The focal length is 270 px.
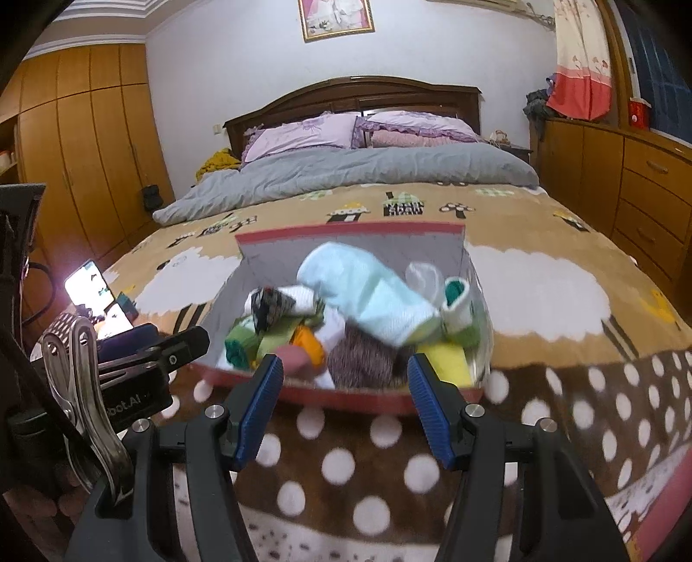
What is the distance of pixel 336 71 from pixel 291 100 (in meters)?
0.430

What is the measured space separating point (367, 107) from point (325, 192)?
1358 mm

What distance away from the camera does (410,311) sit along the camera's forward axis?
172 mm

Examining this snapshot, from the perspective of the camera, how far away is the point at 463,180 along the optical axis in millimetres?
793

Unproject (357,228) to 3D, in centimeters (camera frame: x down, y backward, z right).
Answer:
(-6.5, -27.8, 1.2)

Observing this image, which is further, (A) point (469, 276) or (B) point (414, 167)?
(B) point (414, 167)

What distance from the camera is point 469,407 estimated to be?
7.5 centimetres

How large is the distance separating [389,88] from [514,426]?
7.188ft

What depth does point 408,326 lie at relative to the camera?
0.545ft

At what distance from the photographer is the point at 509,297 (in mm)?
294

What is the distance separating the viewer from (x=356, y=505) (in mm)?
146

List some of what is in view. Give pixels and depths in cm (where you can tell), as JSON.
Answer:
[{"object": "rolled green sock", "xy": [236, 346], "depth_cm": 23.8}, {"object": "lit phone", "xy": [93, 285]}, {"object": "light blue cloth", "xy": [359, 285], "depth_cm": 19.7}, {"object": "cardboard box", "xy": [346, 231], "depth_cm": 28.3}]

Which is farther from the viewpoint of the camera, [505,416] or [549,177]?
[549,177]

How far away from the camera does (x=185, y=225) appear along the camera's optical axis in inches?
37.90

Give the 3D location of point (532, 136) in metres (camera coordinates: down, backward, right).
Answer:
(-1.233, -1.480, 1.488)

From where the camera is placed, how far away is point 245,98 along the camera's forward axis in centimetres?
172.8

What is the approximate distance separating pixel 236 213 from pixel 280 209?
0.225 m
